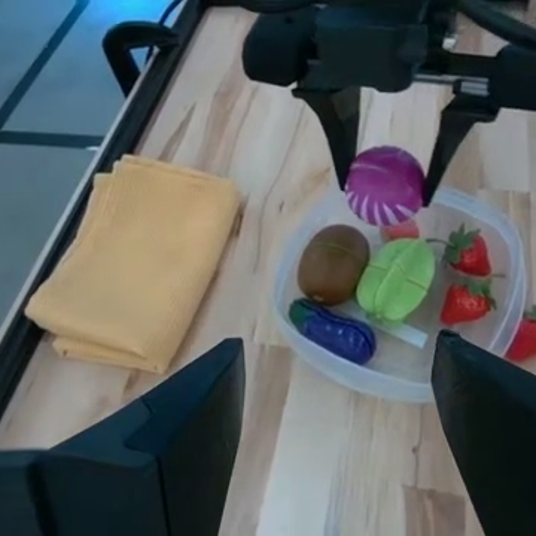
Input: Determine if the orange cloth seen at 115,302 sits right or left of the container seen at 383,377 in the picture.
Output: left
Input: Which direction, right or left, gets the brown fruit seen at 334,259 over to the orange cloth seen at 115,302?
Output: left
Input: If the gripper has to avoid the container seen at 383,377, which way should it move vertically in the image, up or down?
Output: up
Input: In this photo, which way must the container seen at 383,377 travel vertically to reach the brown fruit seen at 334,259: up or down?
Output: up
